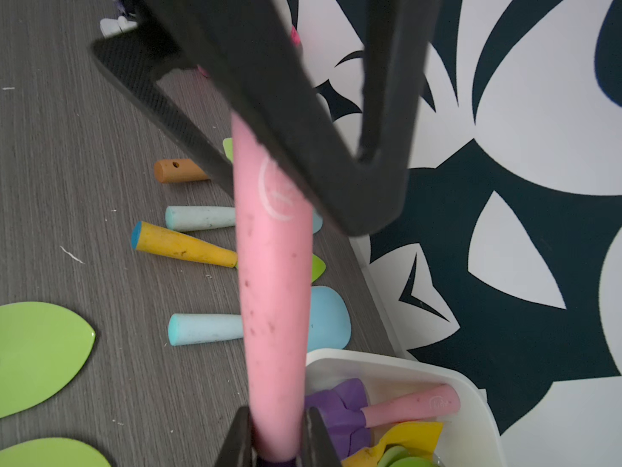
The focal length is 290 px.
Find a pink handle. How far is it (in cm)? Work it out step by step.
Position in the image: (435, 402)
Edges: (365, 419), (458, 396)
Span in the image = sqrt((458 - 365)^2 + (419 - 396)^2) = 96 px
Real span: about 9.9 cm
Depth = focal length * real span / span in the image = 290 * 9.9 / 96 = 29.9 cm
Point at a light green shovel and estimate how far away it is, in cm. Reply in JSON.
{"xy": [4, 354], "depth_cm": 21.2}
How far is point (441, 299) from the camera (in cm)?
34.6
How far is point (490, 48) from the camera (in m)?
0.276
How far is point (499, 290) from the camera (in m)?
0.295
